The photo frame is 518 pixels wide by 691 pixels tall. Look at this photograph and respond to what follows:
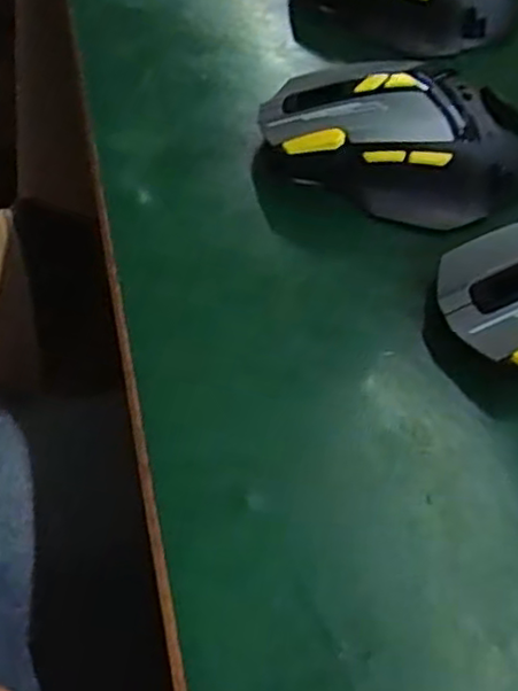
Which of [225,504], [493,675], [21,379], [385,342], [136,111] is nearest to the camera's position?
[493,675]

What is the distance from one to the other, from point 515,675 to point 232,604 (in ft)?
0.280

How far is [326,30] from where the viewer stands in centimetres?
38.8

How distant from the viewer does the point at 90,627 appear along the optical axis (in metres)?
0.417

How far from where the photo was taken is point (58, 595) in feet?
1.398

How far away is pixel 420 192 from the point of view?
0.318 metres

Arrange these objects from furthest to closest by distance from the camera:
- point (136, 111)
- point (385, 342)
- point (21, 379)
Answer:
point (21, 379)
point (136, 111)
point (385, 342)

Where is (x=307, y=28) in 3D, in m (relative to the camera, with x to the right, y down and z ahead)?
(0.025, -0.162, 0.391)

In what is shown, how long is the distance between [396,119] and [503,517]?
6.04 inches

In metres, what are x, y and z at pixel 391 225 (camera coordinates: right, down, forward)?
(0.054, -0.050, 0.323)

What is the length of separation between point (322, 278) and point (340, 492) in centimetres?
8.7

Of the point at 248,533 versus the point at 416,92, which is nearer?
the point at 248,533

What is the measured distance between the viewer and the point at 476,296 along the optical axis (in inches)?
11.22

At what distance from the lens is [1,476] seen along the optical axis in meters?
0.382

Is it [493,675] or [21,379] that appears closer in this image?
[493,675]

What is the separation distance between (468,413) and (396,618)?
0.077 m

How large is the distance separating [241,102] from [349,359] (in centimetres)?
14.3

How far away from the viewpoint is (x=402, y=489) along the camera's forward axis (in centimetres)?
26.8

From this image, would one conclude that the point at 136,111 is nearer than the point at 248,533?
No

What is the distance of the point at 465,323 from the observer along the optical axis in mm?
283

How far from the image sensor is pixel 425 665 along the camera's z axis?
0.238 m

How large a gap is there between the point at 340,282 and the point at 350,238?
0.024 metres

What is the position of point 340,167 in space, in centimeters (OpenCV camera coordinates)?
(3.3, -7.3, 31.7)
